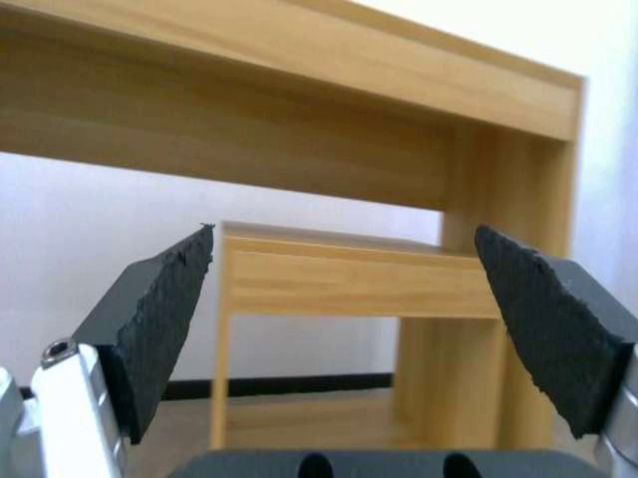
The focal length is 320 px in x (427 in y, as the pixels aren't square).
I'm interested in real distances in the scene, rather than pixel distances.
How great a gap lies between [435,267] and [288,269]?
0.228 meters

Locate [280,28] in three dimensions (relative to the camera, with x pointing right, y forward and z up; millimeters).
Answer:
(-51, 412, 201)

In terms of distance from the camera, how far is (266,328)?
1.091 metres

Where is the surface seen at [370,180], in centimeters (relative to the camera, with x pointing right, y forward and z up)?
(12.6, 80.4, 10.6)

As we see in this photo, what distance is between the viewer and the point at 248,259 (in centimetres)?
43.9

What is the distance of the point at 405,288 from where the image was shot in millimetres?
493

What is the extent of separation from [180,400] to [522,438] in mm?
932

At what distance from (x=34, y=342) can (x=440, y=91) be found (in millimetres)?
1197

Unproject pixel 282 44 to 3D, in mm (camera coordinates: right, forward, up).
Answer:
(-49, 415, 187)

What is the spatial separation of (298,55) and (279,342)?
32.45 inches

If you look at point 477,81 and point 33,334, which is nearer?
point 477,81

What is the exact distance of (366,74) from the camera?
0.443 meters

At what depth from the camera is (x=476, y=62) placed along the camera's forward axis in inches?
18.88

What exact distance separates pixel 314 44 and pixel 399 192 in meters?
0.464

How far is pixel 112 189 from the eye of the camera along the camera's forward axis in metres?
0.966

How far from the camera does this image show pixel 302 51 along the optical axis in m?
0.421

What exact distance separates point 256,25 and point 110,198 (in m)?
0.794

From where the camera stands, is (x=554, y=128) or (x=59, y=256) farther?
(x=59, y=256)

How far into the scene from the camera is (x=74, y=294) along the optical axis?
0.963 meters

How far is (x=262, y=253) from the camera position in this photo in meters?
0.444
